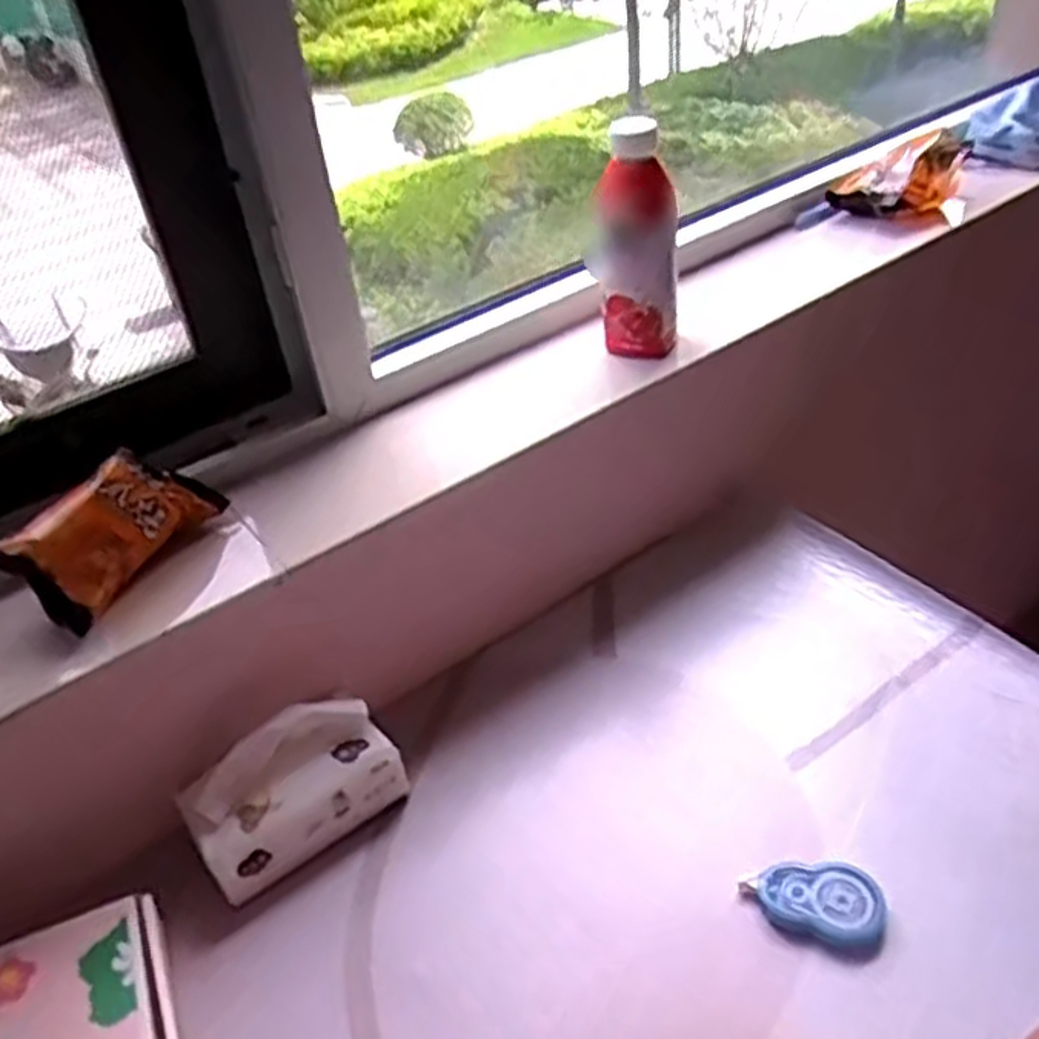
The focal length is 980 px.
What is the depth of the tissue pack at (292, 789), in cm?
74.4
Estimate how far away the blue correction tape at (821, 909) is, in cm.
67.8
